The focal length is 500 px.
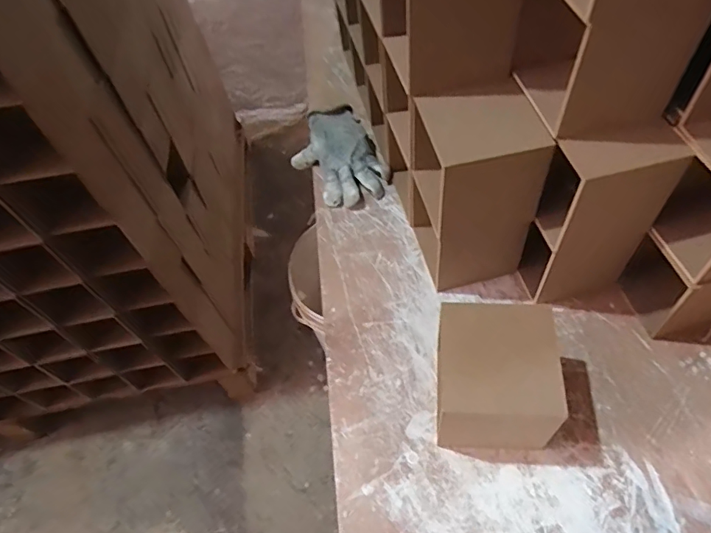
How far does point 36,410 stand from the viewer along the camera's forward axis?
1266mm

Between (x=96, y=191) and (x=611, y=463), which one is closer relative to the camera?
(x=611, y=463)

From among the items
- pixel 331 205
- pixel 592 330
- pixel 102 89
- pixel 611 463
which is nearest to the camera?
pixel 611 463

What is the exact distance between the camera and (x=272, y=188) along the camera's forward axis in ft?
5.855

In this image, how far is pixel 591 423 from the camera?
51.5 cm

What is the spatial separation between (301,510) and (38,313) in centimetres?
66.5

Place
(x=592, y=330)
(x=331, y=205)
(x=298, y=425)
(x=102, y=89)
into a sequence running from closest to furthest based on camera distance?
(x=592, y=330) → (x=331, y=205) → (x=102, y=89) → (x=298, y=425)

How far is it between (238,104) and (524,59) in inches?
65.42

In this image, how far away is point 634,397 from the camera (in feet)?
1.719

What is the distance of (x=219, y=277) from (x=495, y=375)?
945 mm

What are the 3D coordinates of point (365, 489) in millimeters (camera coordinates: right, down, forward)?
(10, 224, 504)

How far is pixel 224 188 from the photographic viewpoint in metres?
1.321

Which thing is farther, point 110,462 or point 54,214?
point 110,462

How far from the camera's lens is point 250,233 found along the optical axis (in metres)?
1.596

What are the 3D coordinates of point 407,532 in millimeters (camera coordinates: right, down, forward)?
(50, 254, 477)

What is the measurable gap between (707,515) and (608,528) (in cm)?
9.5

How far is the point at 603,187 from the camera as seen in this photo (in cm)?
43.3

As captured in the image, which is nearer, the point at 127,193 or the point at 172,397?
the point at 127,193

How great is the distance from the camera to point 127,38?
0.895m

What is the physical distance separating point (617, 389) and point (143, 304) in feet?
2.667

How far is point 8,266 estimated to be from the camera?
844mm

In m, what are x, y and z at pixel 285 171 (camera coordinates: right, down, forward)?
(-0.242, -0.333, 1.775)

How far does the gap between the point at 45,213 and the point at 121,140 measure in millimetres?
190
